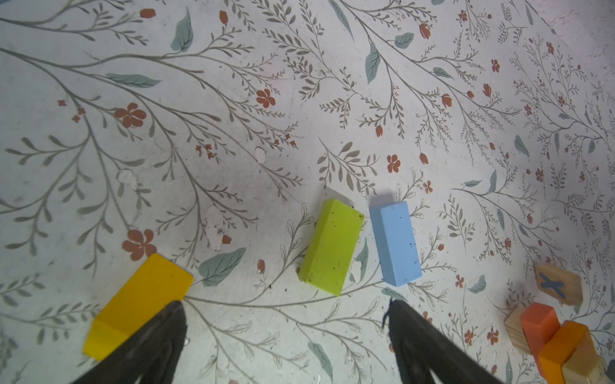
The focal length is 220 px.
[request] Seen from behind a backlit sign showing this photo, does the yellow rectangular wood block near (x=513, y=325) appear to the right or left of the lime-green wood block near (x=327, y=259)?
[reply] Left
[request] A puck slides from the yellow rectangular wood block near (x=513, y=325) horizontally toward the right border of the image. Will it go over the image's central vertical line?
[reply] No
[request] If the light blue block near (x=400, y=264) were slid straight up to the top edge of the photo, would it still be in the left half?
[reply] No
